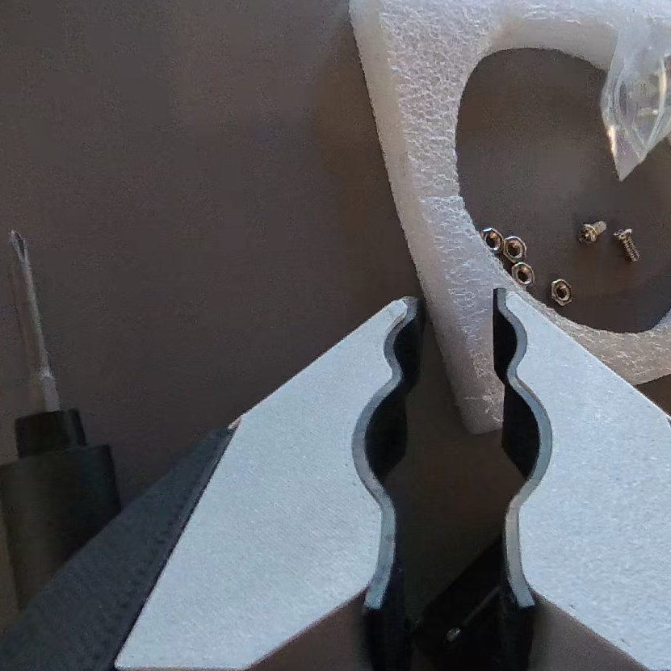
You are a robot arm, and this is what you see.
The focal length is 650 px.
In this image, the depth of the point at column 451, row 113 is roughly 6 inches.
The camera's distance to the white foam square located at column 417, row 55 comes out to 6 inches.
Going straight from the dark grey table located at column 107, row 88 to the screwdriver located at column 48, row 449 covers 3 inches.
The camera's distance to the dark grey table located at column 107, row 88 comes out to 6 inches.
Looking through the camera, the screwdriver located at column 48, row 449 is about 5 inches away.
